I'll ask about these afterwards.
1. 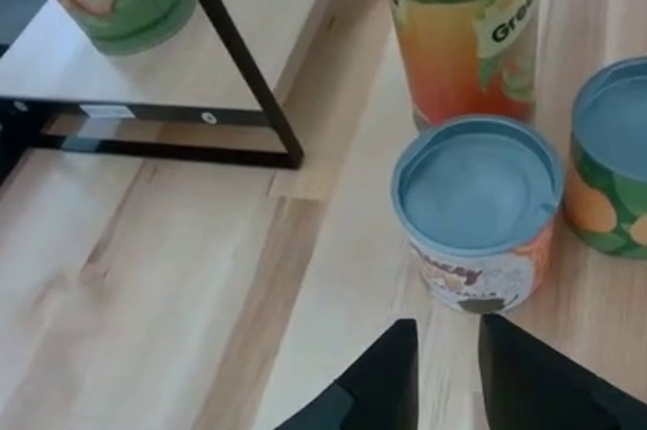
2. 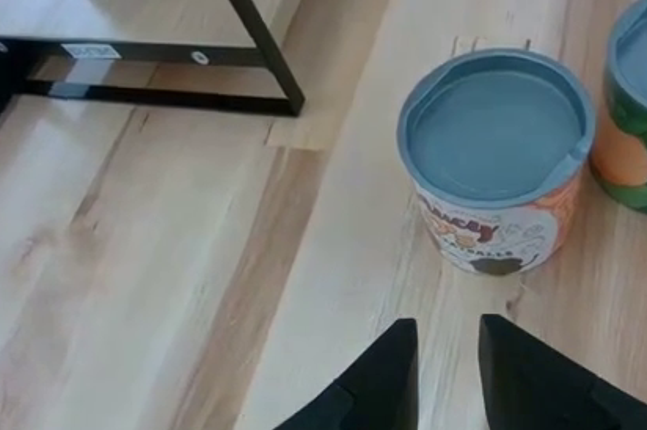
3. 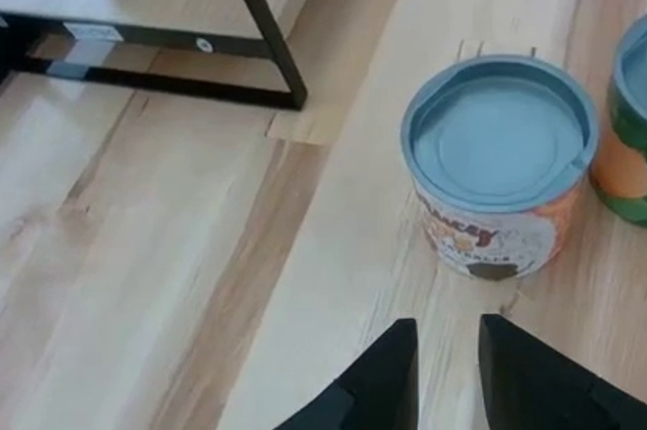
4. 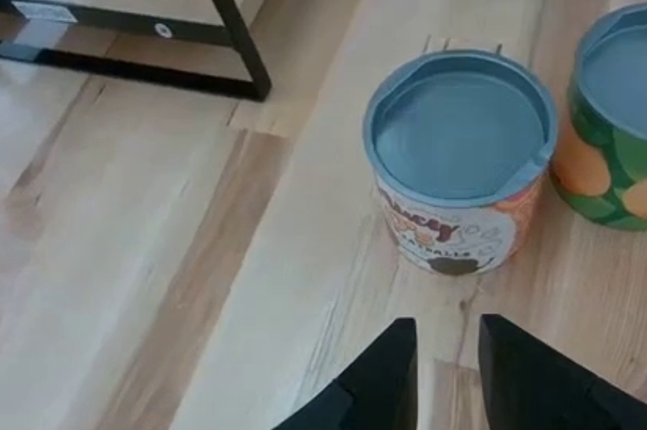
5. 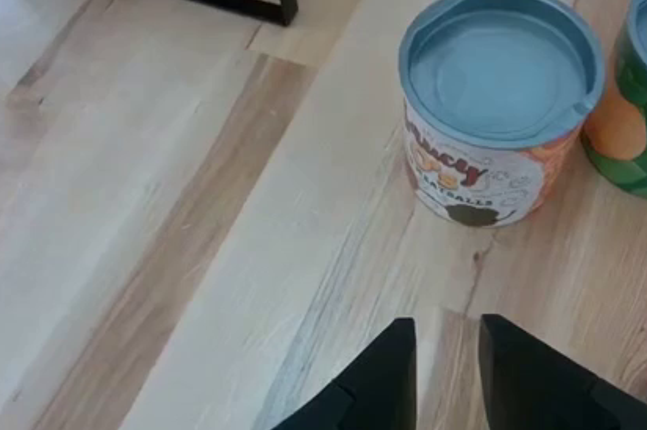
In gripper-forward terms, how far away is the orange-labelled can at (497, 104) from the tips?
7.3cm

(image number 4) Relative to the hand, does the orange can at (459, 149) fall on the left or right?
right

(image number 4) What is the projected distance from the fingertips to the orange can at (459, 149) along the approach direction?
8.0cm

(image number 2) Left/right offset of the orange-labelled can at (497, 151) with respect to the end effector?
2.3cm to the right

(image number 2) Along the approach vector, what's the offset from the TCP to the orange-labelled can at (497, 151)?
7.8cm

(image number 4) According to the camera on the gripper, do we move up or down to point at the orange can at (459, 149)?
up

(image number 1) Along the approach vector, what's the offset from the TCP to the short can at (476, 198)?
9.7cm

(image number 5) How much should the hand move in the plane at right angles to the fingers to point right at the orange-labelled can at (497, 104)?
2.1cm to the right and 4.4cm up

